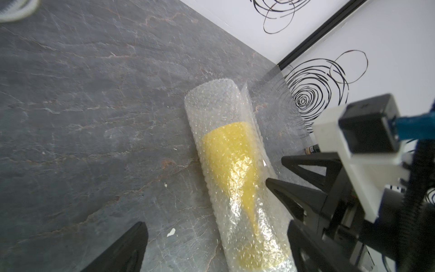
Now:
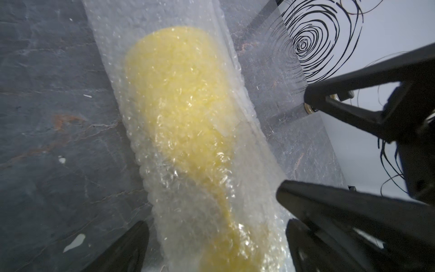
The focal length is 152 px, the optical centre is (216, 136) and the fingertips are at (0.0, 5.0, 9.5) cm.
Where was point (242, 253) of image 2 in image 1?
[266, 247]
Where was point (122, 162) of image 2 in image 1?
[190, 188]
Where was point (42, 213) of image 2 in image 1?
[159, 213]
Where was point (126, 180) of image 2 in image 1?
[192, 199]
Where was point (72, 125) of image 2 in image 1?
[169, 166]
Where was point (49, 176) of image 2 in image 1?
[161, 193]
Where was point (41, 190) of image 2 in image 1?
[158, 201]
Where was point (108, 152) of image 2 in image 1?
[184, 182]
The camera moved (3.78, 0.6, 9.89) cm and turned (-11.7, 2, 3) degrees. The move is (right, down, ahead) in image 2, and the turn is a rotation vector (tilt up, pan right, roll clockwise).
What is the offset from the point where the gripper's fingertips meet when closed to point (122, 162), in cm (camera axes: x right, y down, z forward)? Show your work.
Match in image 1: (190, 188)
Lens distortion: small
Corrected for the turn = (190, 188) rotated by (11.7, -2, -3) degrees = (188, 157)
Parallax in x = 188 - 122 = 66 px
Pixels from centre = 188 - 216 = -28 px
Depth = (focal length * move right - pixels from centre * move ahead) / parallax = (152 * 3.78 - (-28) * 9.89) / 66 = (574.56 - (-276.92)) / 66 = 851.48 / 66 = 12.9 cm
Right of the camera ≈ -8.0 cm
Down from the camera ≈ 2.0 cm
Offset = (right, down, depth) - fingertips = (-8.0, 2.0, 12.9) - (0.0, 5.0, 9.5) = (-8.0, -3.0, 3.4) cm
Would closing now pinch that exact spot? no
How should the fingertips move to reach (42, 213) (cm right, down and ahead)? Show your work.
Match in image 1: (159, 213)
Lens distortion: small
Corrected for the turn = (159, 213) rotated by (11.7, -2, -3) degrees = (161, 181)
Parallax in x = 161 - 42 = 119 px
Pixels from centre = 161 - 216 = -55 px
Depth = (focal length * move right - pixels from centre * move ahead) / parallax = (152 * 3.78 - (-55) * 9.89) / 119 = (574.56 - (-543.95)) / 119 = 1118.51 / 119 = 9.4 cm
Right of the camera ≈ -10.8 cm
Down from the camera ≈ 4.5 cm
Offset = (right, down, depth) - fingertips = (-10.8, 4.5, 9.4) - (0.0, 5.0, 9.5) = (-10.8, -0.5, -0.1) cm
Would closing now pinch that exact spot? no
